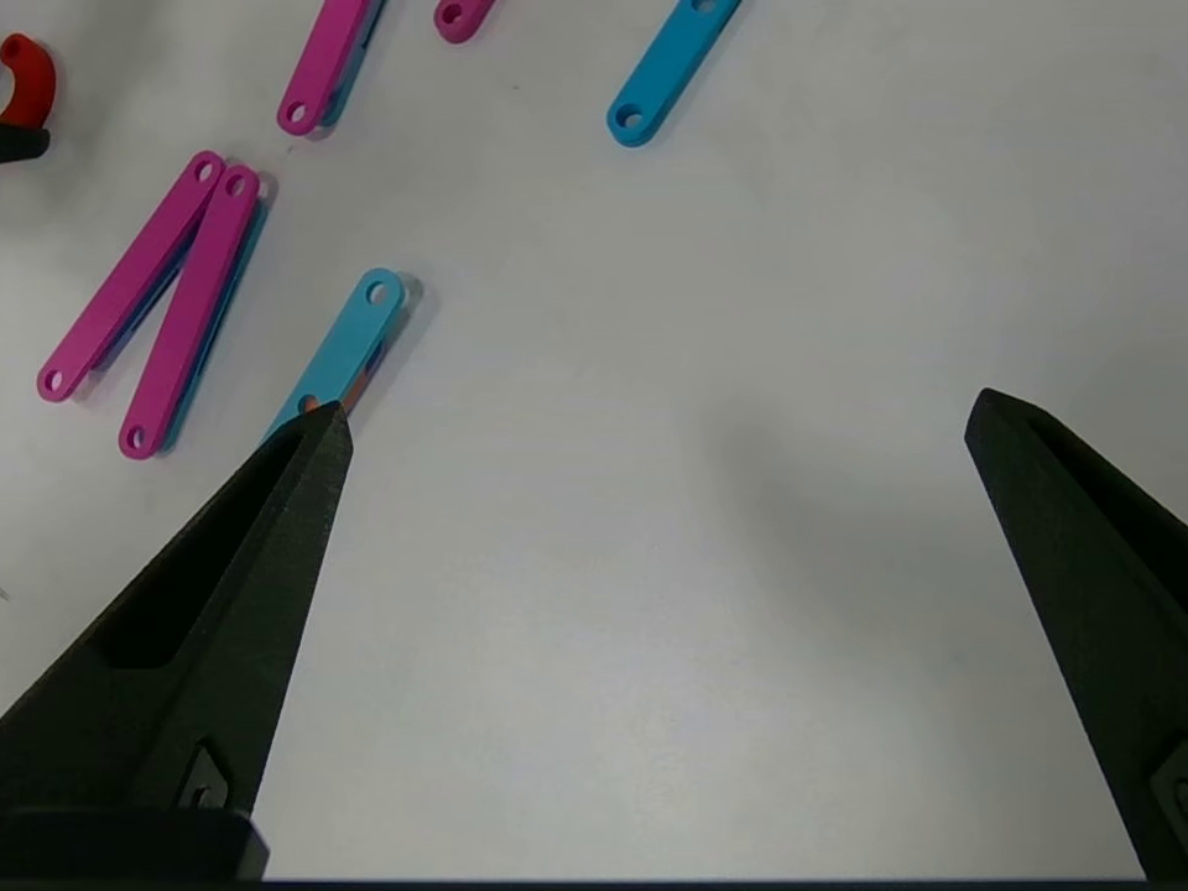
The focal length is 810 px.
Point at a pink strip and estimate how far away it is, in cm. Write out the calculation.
Pixel: (220, 236)
Edges: (135, 458), (246, 168)
Size in pixels = sqrt((246 - 135)^2 + (458 - 168)^2) = 311 px
Physical size ≈ 12.8 cm
Distance = focal length * physical size / size in pixels = 810 * 12.8 / 311 = 33.3 cm
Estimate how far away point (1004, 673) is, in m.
0.23
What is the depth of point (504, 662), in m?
0.27
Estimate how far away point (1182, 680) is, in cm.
7.7
